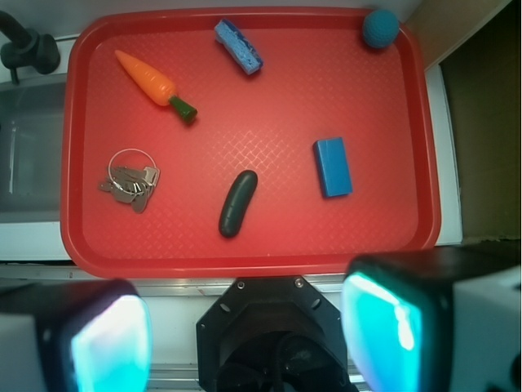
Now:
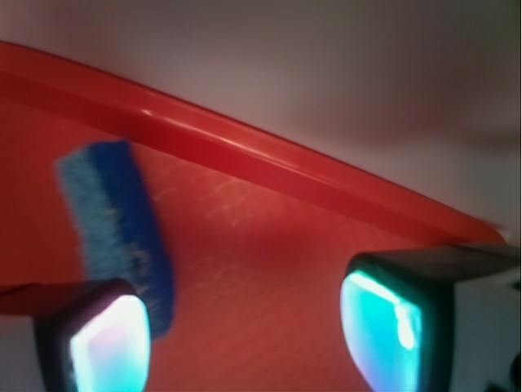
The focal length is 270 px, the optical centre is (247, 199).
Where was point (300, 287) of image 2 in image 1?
[314, 57]
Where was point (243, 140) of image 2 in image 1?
[274, 12]
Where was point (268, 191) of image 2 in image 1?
[289, 30]
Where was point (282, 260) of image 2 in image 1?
[303, 50]
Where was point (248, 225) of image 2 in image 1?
[287, 42]
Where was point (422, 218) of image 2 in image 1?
[346, 15]
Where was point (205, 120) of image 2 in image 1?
[261, 11]
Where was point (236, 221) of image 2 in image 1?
[282, 42]
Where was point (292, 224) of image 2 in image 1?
[302, 37]
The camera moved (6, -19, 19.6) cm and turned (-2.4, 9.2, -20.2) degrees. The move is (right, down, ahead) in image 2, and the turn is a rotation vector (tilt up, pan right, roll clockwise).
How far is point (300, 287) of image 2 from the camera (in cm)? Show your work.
In image 1: (314, 57)
Lens distortion: small
Corrected for the turn = (314, 57) rotated by (2.4, -9.2, 20.2) degrees = (317, 73)
Disparity in y = 73 - 287 = -214 px
Pixels from centre = 73 - 199 = -126 px
Depth = (focal length · move down - pixels from centre · move ahead) / disparity = (270 · (-19) - (-126) · 19.6) / (-214) = (-5130 - (-2469.6)) / (-214) = -2660.4 / (-214) = 12.4 cm
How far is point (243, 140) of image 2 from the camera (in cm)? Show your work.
In image 1: (274, 12)
Lens distortion: too large to triangulate
Depth by eye ≈ 10.0 cm
